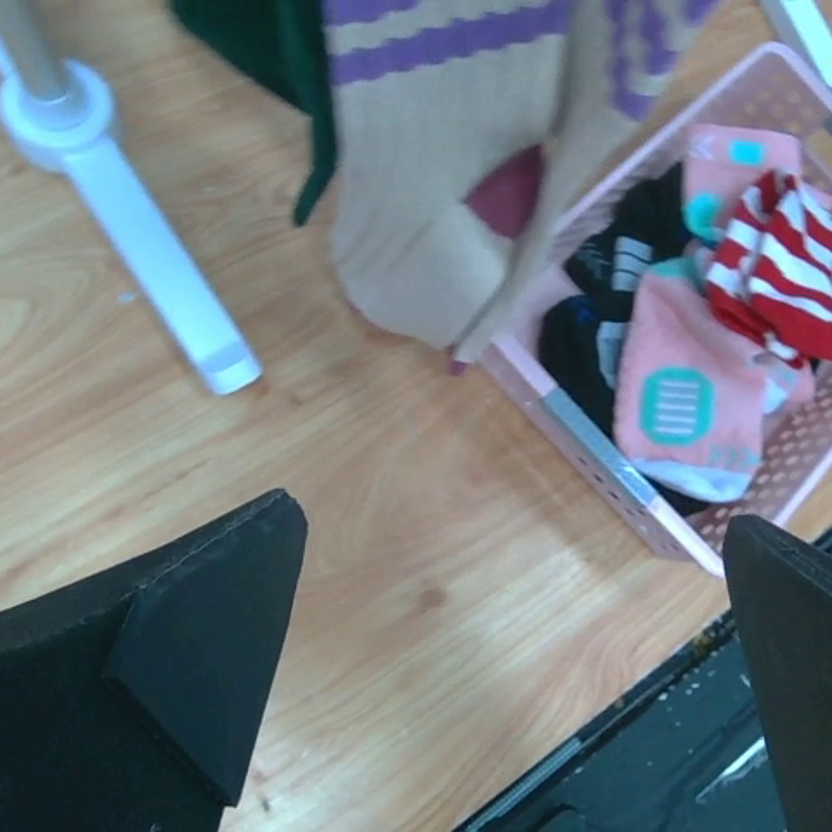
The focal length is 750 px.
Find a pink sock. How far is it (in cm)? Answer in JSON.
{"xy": [697, 390], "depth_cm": 45.8}
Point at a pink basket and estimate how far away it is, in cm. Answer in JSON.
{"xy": [768, 94], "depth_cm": 51.0}
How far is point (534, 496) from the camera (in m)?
0.470
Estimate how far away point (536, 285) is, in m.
0.491
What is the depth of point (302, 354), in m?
0.447
